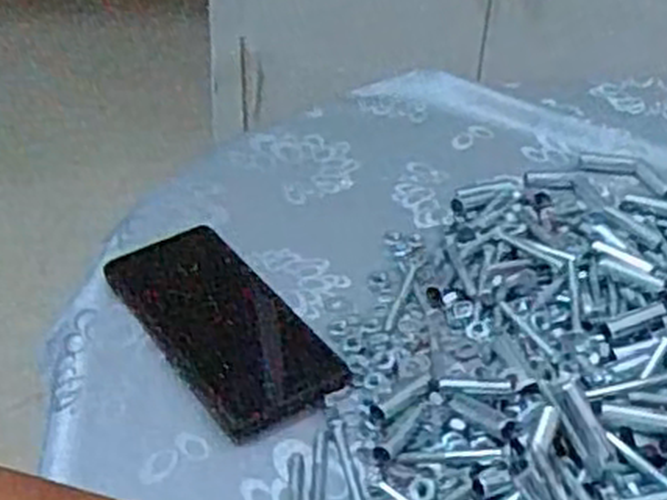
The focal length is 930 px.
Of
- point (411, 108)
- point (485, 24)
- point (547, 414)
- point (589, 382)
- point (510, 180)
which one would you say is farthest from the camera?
point (485, 24)

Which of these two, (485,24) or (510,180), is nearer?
(510,180)

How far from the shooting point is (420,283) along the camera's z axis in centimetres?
57.4

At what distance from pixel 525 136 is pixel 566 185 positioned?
6.4cm

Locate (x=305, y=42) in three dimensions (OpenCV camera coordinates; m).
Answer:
(-0.043, -0.318, 1.437)

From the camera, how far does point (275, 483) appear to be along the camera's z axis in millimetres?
465

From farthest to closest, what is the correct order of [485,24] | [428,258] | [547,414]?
[485,24] > [428,258] > [547,414]

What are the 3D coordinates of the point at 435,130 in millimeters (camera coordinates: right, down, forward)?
(78, -92, 717)

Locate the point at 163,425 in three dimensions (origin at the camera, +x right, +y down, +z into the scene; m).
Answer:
(-0.090, 0.092, 0.494)

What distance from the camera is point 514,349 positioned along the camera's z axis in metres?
0.524

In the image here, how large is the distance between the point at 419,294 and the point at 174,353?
150mm

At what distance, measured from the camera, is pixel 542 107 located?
2.399 ft

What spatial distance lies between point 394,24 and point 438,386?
1.013 meters

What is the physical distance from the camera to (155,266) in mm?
573

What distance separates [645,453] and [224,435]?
0.696ft

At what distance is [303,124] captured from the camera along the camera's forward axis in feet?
2.355

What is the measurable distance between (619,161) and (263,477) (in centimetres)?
37.2

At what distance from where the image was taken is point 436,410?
1.604 ft

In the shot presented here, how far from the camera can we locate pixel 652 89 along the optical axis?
78.1 centimetres

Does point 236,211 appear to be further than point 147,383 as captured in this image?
Yes

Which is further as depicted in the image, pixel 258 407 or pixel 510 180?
pixel 510 180

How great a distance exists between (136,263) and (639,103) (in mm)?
434

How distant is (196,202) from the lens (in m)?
0.642
